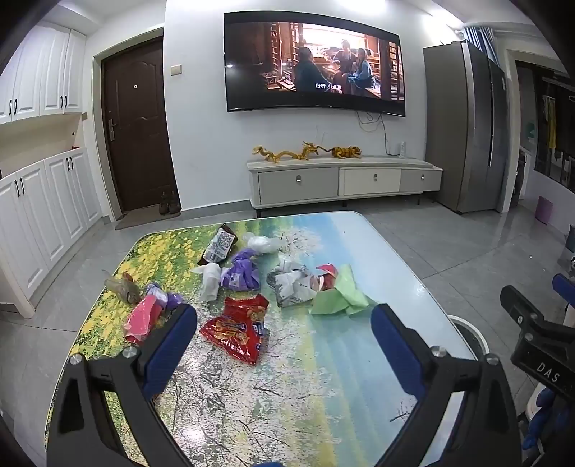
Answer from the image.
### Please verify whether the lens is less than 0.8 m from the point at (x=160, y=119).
No.

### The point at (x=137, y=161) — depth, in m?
Roughly 1.918 m.

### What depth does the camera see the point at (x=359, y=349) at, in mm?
Roughly 226 mm.

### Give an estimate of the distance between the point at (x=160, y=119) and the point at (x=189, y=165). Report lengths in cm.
Roughly 89.4 cm.

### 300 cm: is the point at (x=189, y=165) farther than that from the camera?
No.

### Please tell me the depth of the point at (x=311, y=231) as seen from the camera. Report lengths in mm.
Roughly 472 mm.

